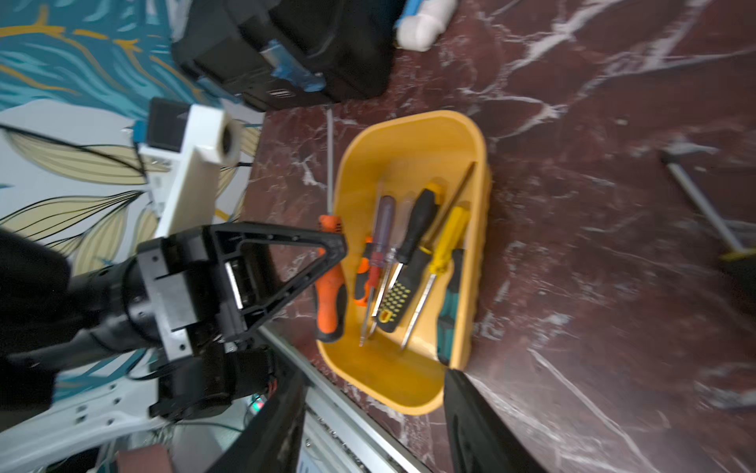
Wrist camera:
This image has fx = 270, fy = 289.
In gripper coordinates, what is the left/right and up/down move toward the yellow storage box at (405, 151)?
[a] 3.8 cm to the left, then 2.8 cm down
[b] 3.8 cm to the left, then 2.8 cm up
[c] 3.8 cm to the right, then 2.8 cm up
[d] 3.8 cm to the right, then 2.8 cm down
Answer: [c]
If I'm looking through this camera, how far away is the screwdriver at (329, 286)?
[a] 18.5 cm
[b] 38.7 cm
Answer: [a]
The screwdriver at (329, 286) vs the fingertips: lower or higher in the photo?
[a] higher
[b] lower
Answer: [a]
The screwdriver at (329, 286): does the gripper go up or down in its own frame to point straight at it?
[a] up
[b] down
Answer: [b]
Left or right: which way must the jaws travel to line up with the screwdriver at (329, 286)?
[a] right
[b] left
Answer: [b]
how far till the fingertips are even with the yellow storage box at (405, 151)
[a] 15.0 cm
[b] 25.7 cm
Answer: [b]
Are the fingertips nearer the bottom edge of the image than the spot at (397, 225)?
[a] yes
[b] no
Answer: [a]
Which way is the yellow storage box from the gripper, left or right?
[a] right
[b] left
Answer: [a]
